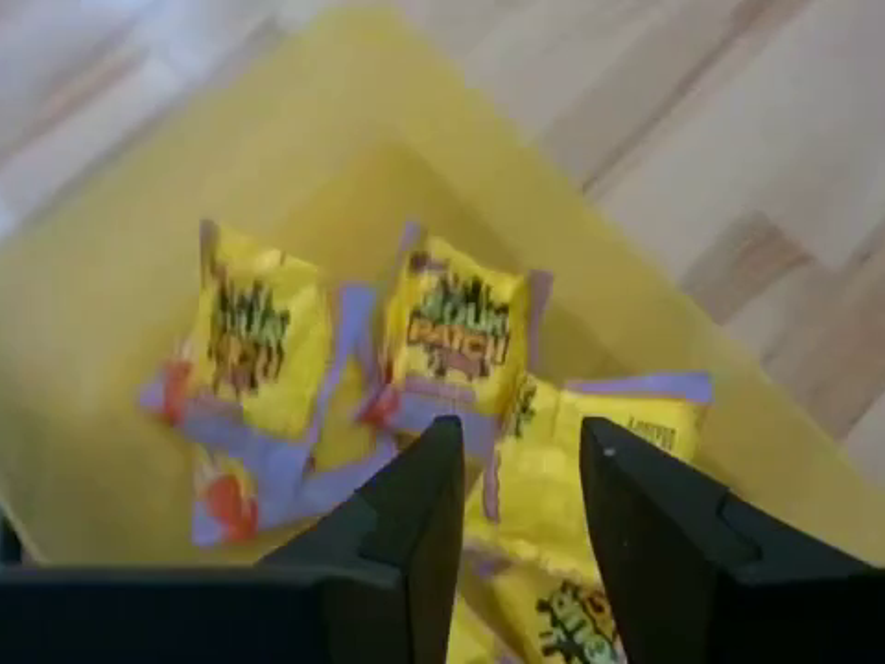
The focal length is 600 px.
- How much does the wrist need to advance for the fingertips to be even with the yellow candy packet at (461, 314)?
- Roughly 4.2 in ahead of the tips.
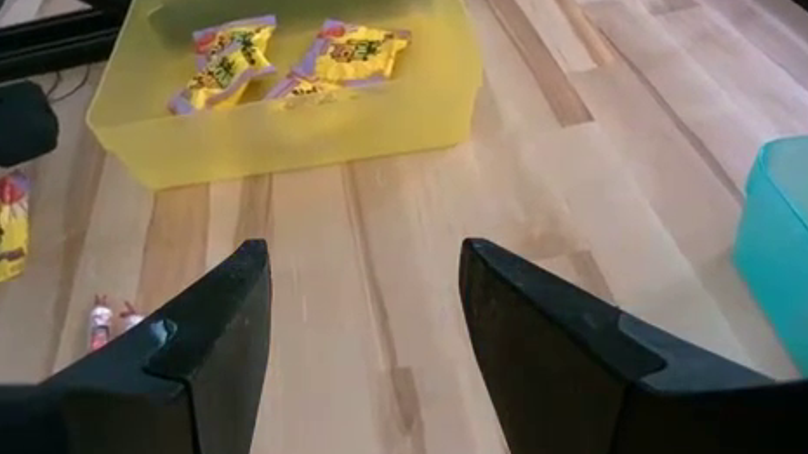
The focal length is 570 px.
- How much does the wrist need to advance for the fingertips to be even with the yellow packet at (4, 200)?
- Roughly 10.7 in ahead of the tips.
